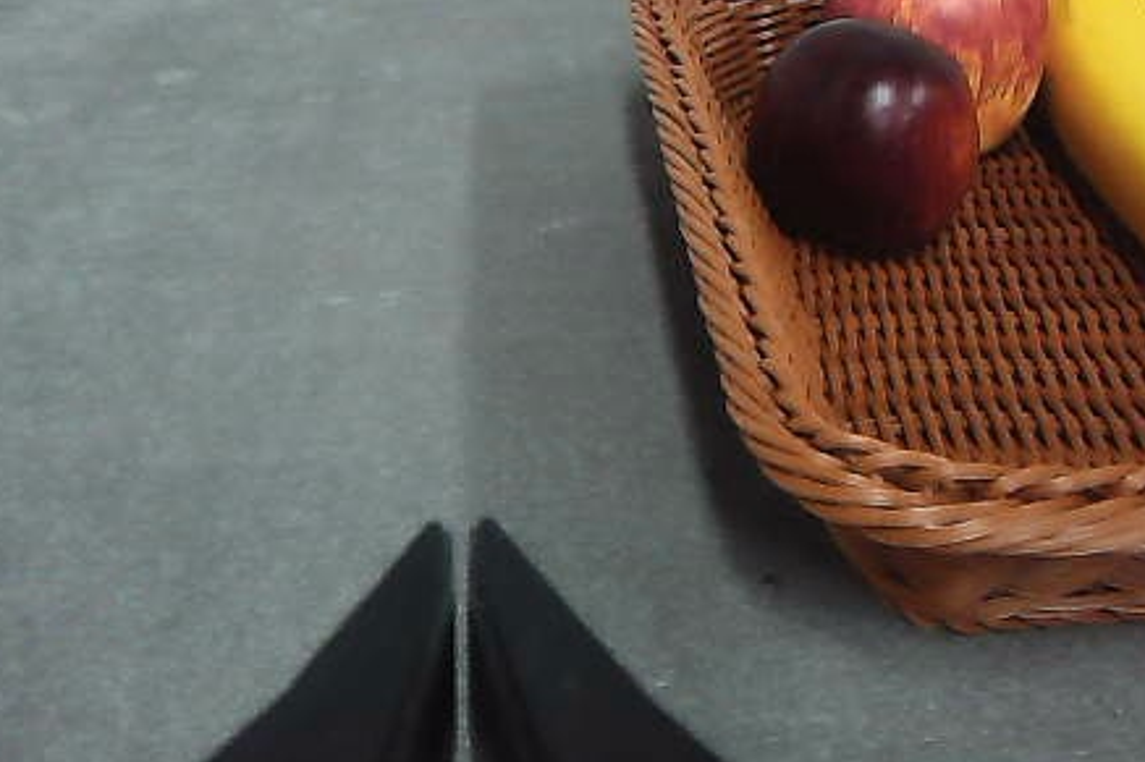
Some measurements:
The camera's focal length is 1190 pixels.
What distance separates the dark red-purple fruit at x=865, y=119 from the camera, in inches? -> 12.6 in
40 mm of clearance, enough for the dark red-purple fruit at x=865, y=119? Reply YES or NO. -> NO
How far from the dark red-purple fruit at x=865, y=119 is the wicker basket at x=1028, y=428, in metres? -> 0.091 m
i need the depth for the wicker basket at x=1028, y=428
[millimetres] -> 281 mm
